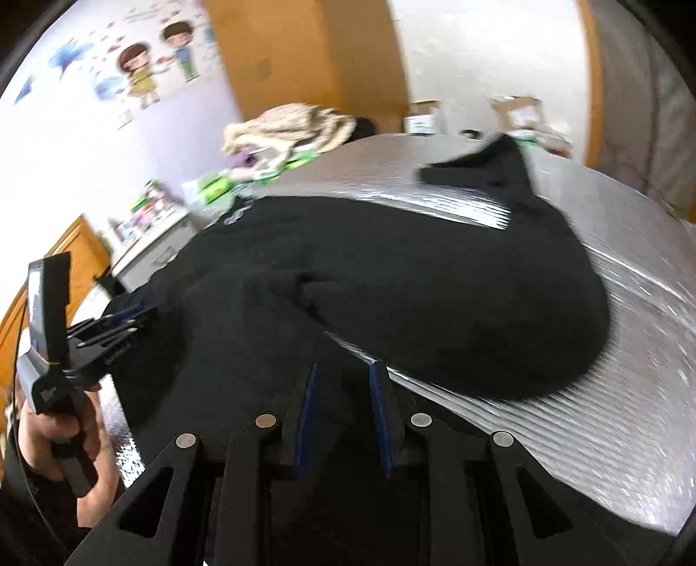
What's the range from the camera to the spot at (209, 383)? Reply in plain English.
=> In this image, the depth of the spot at (209, 383) is roughly 15.4cm.
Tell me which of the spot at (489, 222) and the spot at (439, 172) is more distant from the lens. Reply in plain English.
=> Between the spot at (489, 222) and the spot at (439, 172), the one lying at greater depth is the spot at (439, 172).
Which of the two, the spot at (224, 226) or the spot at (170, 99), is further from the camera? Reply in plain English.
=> Looking at the spot at (224, 226) and the spot at (170, 99), the one further back is the spot at (170, 99).
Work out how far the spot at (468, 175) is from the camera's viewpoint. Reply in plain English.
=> The spot at (468, 175) is at a depth of 26.3cm.
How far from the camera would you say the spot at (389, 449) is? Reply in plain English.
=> Looking through the camera, the spot at (389, 449) is about 6.8cm away.
